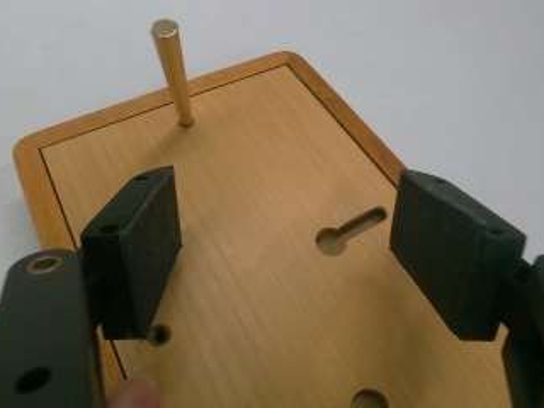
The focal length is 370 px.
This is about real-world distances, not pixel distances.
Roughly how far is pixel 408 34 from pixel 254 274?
0.174 m

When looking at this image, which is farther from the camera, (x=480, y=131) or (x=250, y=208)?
(x=480, y=131)

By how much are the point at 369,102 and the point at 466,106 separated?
0.168 feet

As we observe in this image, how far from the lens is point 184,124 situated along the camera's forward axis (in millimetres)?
158

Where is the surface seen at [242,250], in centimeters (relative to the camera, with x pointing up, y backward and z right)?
(-1.7, -13.2, -1.1)

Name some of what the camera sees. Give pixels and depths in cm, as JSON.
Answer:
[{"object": "thin brass peg", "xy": [175, 72], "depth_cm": 13.4}]

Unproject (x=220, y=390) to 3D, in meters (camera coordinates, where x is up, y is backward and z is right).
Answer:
(-0.055, -0.108, -0.015)

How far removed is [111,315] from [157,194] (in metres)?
0.029

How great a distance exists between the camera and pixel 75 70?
17.4 centimetres

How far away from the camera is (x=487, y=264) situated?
2.98 inches

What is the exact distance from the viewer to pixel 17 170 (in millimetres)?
138

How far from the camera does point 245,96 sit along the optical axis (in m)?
0.171

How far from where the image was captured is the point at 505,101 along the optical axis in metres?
0.194

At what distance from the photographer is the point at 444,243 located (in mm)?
87

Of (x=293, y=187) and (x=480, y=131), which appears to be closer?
(x=293, y=187)

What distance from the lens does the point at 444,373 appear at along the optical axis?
11.7 centimetres

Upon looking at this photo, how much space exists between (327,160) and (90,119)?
0.102 meters

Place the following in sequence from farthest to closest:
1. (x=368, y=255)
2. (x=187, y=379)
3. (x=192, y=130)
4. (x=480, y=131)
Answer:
1. (x=480, y=131)
2. (x=192, y=130)
3. (x=368, y=255)
4. (x=187, y=379)
